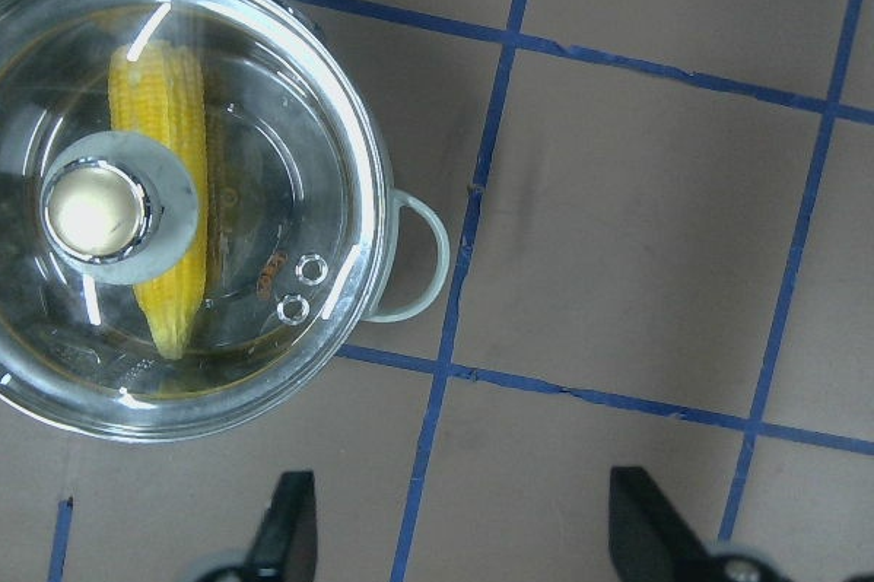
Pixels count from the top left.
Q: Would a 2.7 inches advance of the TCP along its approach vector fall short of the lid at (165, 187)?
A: yes
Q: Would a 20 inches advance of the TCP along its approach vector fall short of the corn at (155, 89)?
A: no
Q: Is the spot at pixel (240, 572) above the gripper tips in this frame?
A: No.
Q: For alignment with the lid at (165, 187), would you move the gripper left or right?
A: Looks like left.
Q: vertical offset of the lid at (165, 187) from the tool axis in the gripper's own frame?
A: Move 2.9 inches up.
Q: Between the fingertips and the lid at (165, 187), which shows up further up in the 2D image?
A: In the 2D image, the lid at (165, 187) appears further up.
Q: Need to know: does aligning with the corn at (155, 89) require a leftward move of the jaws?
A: yes
